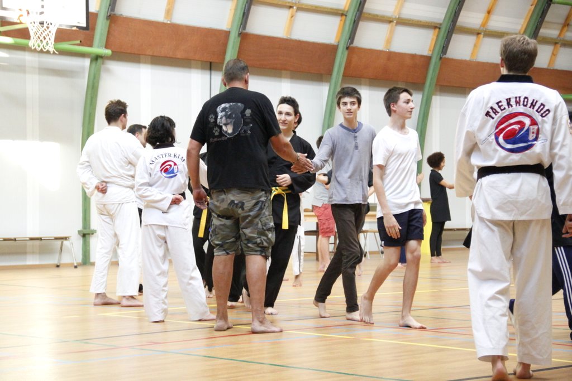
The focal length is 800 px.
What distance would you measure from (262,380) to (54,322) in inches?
112

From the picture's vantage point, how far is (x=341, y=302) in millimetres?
7219

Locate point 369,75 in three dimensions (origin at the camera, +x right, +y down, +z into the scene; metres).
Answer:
(1.69, -2.32, 16.25)

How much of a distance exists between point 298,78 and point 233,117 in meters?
10.7

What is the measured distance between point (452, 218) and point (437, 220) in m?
3.73

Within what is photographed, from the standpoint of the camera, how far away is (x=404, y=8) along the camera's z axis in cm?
1636

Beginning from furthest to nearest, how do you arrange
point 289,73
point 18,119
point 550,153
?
point 289,73 > point 18,119 > point 550,153

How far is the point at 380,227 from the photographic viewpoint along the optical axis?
5.50 m

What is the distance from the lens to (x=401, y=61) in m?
16.6

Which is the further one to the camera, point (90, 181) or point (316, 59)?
point (316, 59)

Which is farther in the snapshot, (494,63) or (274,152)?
(494,63)

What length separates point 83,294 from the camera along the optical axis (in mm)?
8203

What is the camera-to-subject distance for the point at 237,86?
526cm

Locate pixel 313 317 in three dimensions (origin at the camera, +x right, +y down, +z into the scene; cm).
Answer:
(21, 95, 606)

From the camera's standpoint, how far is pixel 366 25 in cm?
1602

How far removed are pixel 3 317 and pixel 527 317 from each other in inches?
170

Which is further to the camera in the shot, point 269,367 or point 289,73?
point 289,73

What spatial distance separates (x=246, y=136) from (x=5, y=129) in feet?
28.1

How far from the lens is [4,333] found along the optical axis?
17.5 feet

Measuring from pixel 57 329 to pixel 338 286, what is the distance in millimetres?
4071

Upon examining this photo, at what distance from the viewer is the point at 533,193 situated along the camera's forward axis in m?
3.44

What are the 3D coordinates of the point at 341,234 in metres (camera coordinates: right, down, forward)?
(0.40, 0.32, 5.83)

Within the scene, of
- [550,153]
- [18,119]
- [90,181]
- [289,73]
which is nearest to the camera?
[550,153]
